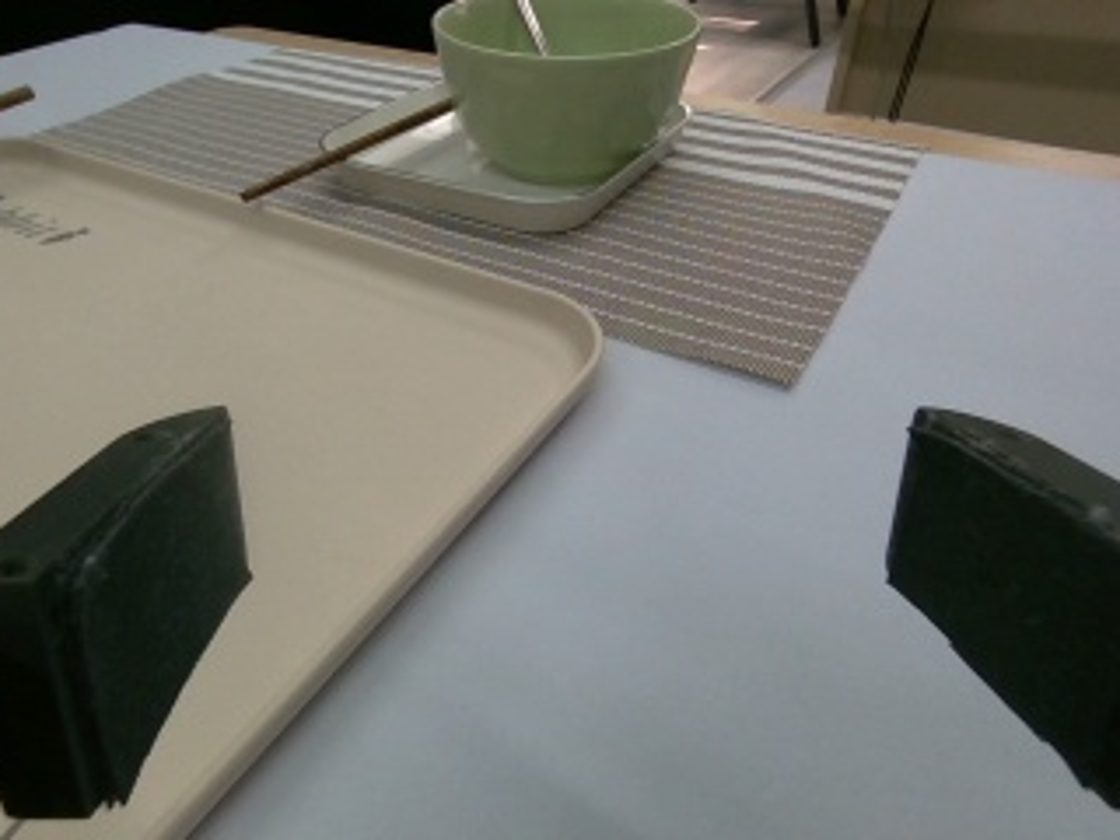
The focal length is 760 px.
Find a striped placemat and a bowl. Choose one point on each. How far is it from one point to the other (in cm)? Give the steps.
Striped placemat: pixel (712, 264), depth ≈ 30.5 cm
Bowl: pixel (565, 113), depth ≈ 31.9 cm
Gap in the image plane ≈ 8.8 cm
Depth gap = 31.9 - 30.5 = 1.4 cm
Straight-line distance = √(gap in the image plane² + depth gap²) = √(8.8² + 1.4²) = 8.9 cm
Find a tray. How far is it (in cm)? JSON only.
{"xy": [43, 299], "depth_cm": 29.2}
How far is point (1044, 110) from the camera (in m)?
1.226
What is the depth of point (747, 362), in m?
0.253
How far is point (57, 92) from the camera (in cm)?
49.8
